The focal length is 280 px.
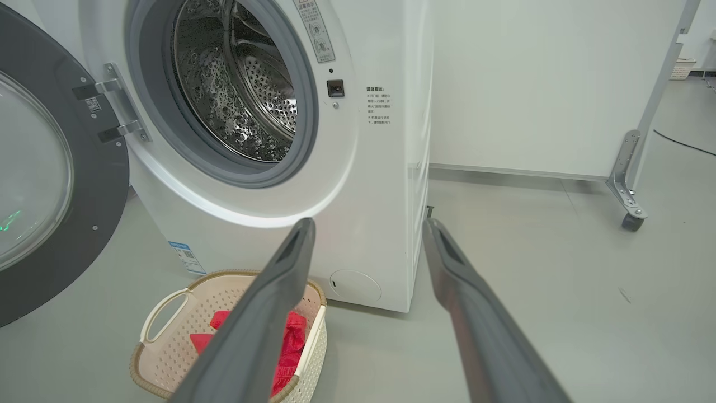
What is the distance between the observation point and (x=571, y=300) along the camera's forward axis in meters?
0.568

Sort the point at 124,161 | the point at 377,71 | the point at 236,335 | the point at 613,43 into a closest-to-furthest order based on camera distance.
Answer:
1. the point at 236,335
2. the point at 377,71
3. the point at 124,161
4. the point at 613,43

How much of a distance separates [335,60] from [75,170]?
427 mm

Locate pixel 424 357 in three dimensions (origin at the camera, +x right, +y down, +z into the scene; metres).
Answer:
(0.125, 0.289, 0.502)

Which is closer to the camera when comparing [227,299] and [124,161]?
[124,161]

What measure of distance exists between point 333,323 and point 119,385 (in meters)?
0.432

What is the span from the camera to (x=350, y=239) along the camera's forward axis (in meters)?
0.475

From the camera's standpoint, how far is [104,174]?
17.32 inches

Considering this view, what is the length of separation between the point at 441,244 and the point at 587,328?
2.090 ft

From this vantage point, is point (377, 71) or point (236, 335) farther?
point (377, 71)

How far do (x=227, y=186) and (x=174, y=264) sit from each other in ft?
1.490

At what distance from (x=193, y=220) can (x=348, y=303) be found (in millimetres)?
380

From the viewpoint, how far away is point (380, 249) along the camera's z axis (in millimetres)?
470

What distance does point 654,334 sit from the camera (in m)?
0.484

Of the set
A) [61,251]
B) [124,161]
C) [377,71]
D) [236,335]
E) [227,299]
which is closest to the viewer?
[236,335]

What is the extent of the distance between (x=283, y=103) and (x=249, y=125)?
0.113 m

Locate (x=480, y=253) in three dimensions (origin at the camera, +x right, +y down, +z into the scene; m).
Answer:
(0.321, 0.136, 0.710)

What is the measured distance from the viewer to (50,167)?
37.1 cm

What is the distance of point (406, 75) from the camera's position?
0.314 metres

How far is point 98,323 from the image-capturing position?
0.642 m

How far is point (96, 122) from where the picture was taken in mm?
421

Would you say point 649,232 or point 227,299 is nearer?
point 227,299

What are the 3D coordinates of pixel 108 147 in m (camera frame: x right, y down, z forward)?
(-0.413, -0.089, 0.441)
